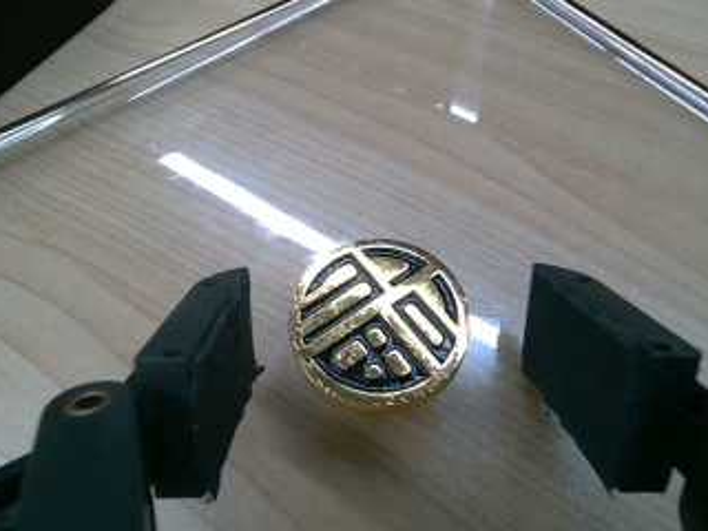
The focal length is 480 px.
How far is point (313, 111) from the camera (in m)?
0.155
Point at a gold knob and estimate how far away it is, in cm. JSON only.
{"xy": [383, 326], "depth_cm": 10.1}
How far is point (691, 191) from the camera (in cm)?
13.1
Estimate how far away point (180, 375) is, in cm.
6.4
